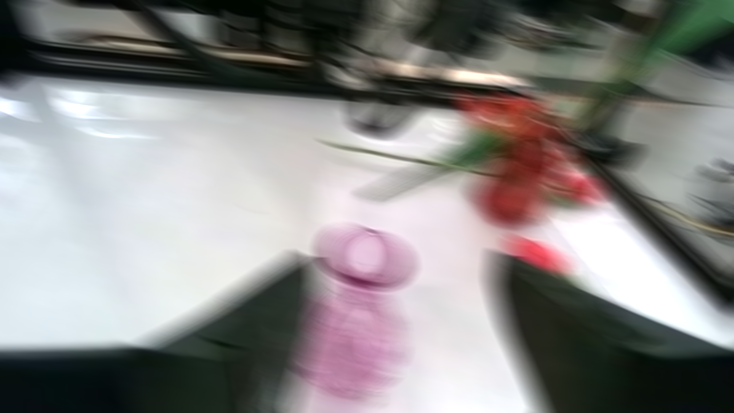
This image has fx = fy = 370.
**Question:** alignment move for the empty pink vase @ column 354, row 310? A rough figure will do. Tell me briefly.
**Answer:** Shift 0.02 m left and 0.06 m down.

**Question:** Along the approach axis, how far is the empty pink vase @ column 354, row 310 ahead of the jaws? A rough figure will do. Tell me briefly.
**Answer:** Approx. 0.06 m.

